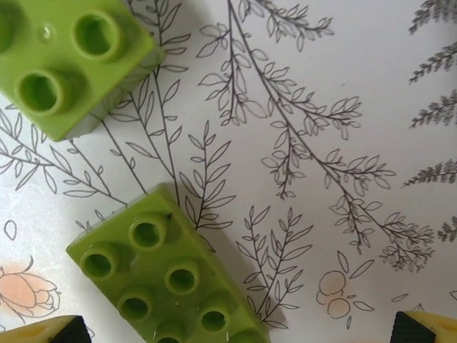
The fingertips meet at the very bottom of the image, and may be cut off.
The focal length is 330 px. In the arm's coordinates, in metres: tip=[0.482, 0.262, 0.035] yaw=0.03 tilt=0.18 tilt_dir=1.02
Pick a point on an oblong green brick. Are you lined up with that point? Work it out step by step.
Oblong green brick: at (171, 297)
Where the gripper would land: (238, 315)
Error right in the image: about -0.019 m
Error up in the image: about 0.009 m
Image right, in the arm's axes = (cos(yaw), sin(yaw)) = (cos(0.03), sin(0.03)) = (1.000, 0.030)
Image up, in the arm's axes = (-sin(yaw), cos(yaw)) = (-0.030, 1.000)
Move = error right * image right + error up * image up = -0.019 * (1.000, 0.030) + 0.009 * (-0.030, 1.000) = (-0.019, 0.008) m
Goal = tip + move = (0.482, 0.262) + (-0.019, 0.008) = (0.463, 0.270) m
Distance to move = sqrt((-0.019)^2 + 0.008^2) = 0.021 m
Lined up (within 0.02 m)? 0.021 >= 0.02, so no
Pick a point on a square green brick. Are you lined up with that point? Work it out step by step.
Square green brick: at (52, 55)
Where the gripper would land: (238, 315)
Error right in the image: about -0.038 m
Error up in the image: about 0.071 m
Image right, in the arm's axes = (cos(yaw), sin(yaw)) = (cos(0.03), sin(0.03)) = (1.000, 0.030)
Image up, in the arm's axes = (-sin(yaw), cos(yaw)) = (-0.030, 1.000)
Move = error right * image right + error up * image up = -0.038 * (1.000, 0.030) + 0.071 * (-0.030, 1.000) = (-0.040, 0.070) m
Goal = tip + move = (0.482, 0.262) + (-0.040, 0.070) = (0.442, 0.332) m
Distance to move = sqrt((-0.040)^2 + 0.070^2) = 0.081 m
Lined up (within 0.02 m)? 0.081 >= 0.02, so no
